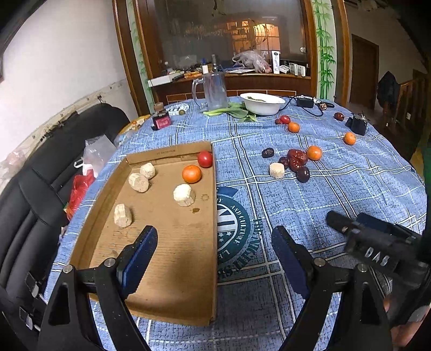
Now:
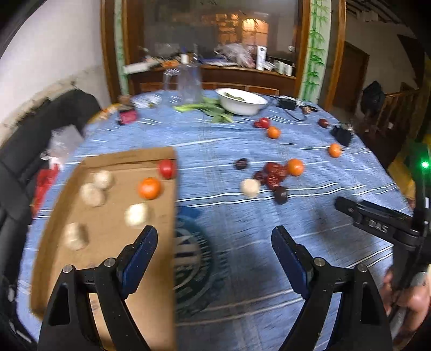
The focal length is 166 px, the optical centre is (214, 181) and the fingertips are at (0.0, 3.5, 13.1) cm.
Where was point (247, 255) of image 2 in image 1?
[277, 221]
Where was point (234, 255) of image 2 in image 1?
[266, 221]
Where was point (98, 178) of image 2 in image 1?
[142, 169]
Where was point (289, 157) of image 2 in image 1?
[308, 145]
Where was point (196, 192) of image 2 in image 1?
[231, 176]
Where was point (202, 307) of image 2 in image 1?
[241, 266]
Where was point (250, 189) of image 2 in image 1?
[276, 171]
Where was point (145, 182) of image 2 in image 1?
[187, 169]
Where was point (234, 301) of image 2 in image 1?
[269, 260]
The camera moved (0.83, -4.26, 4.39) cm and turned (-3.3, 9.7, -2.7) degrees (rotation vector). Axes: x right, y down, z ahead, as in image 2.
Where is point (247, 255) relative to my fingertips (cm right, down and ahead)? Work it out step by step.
In image 1: (277, 221)
Lens distortion: too large to triangulate
Depth by eye ≈ 18.1 cm
Right of the camera ≈ 3.9 cm
Down from the camera ≈ 8.7 cm
From the fingertips = (right, down, depth) - fingertips = (3.9, 8.7, 18.1) - (0.0, 3.5, 13.1) = (3.9, 5.2, 5.0) cm
Between the fingers? no
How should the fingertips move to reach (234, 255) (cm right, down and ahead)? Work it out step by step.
In image 1: (266, 221)
Lens distortion: small
With the camera's turn undone = (266, 221) rotated by (3.3, -9.7, 2.7) degrees = (234, 211)
Disparity in y = 211 - 255 = -44 px
Pixels from centre = 211 - 181 = 30 px
Depth = (focal length * move down - pixels from centre * move ahead) / disparity = (166 * (-4.26) - 30 * 4.39) / (-44) = (-707.16 - 131.7) / (-44) = -838.86 / (-44) = 19.1 cm
Right of the camera ≈ 2.5 cm
Down from the camera ≈ 9.0 cm
From the fingertips = (right, down, depth) - fingertips = (2.5, 9.0, 19.1) - (0.0, 3.5, 13.1) = (2.5, 5.5, 6.0) cm
Between the fingers? no
